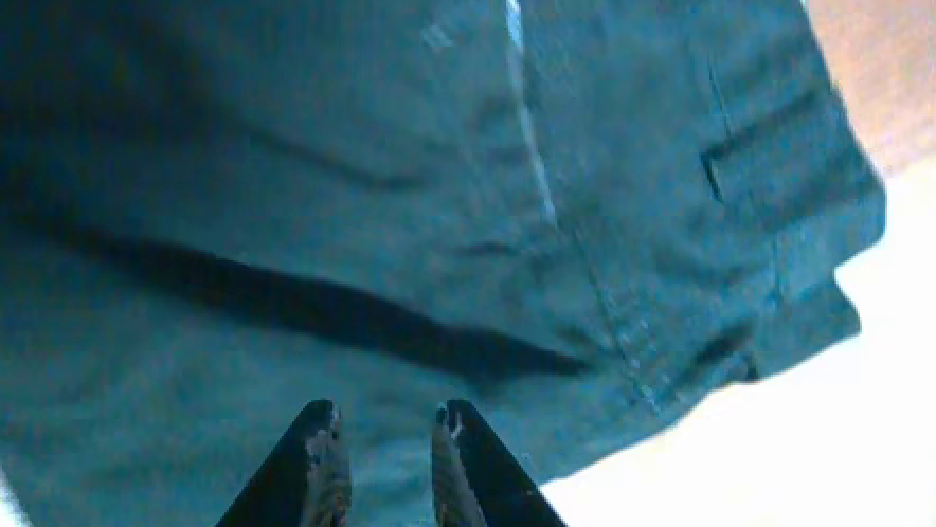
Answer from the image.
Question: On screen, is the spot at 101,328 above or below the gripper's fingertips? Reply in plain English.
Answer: The spot at 101,328 appears above the gripper's fingertips in the picture.

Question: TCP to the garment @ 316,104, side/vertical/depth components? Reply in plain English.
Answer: The garment @ 316,104 is 1.9 cm left, 1.3 cm up and 10.2 cm forward.

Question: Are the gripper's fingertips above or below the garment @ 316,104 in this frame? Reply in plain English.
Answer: The gripper's fingertips appear below the garment @ 316,104 in the frame.

